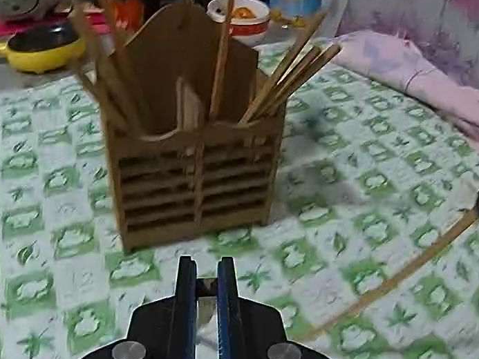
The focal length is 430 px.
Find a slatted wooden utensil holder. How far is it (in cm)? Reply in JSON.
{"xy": [202, 177], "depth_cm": 34.7}
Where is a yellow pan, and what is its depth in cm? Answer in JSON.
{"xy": [49, 47], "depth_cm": 66.9}
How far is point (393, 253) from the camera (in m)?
0.370
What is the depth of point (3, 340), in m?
0.282
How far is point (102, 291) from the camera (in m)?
0.330
